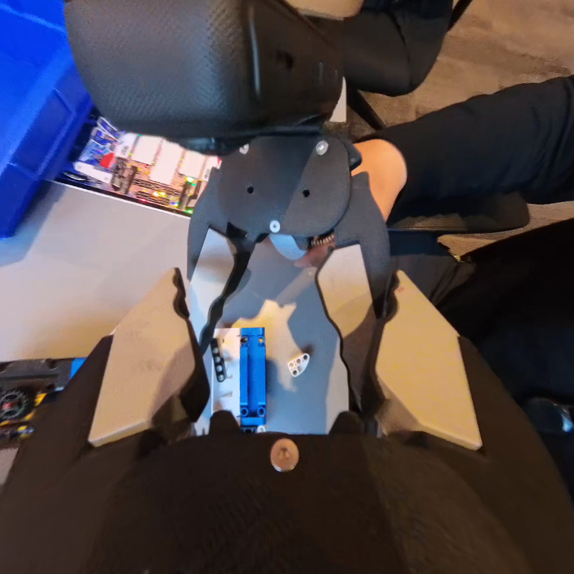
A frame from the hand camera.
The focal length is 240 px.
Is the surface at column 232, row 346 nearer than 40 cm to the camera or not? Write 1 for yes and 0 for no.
1
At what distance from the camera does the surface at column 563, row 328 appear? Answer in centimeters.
19.9 cm
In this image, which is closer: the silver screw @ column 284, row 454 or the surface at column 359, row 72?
the silver screw @ column 284, row 454
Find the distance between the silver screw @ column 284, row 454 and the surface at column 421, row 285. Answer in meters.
0.381 m
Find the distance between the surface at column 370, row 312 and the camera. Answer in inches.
5.0 in
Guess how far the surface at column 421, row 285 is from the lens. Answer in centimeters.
37.0 cm
